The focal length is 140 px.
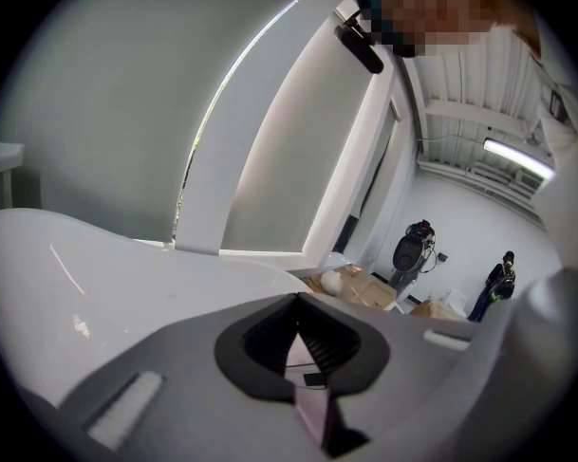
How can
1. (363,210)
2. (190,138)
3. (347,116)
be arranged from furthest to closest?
(363,210)
(347,116)
(190,138)

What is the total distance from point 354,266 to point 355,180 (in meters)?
0.721

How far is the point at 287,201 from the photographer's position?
3.142 feet

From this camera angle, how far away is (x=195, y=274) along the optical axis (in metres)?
0.544

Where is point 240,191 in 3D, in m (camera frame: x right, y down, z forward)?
(-0.264, -0.216, 0.742)

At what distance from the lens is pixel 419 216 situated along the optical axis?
84.01 inches

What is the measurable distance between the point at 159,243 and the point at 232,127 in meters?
0.635

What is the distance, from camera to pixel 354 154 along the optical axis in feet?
3.266

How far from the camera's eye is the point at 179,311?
44.0 cm

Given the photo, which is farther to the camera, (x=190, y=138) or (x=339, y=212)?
(x=339, y=212)

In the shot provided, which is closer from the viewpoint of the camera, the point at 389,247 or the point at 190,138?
the point at 190,138

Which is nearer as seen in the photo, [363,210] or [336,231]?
[336,231]

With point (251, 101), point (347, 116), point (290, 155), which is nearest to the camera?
point (251, 101)

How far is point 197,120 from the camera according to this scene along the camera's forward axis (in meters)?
0.468

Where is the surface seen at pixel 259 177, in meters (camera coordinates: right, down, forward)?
(-0.167, -0.301, 0.771)

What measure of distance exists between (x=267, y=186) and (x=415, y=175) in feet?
9.816

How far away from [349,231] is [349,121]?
4.208 ft

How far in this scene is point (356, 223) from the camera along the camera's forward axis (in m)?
1.735

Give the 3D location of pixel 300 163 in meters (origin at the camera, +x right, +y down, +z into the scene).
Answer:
(0.074, -0.443, 0.881)

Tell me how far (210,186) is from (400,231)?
10.253 ft

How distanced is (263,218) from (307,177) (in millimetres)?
428

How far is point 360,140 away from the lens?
96.0cm

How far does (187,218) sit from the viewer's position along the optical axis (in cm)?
50.7
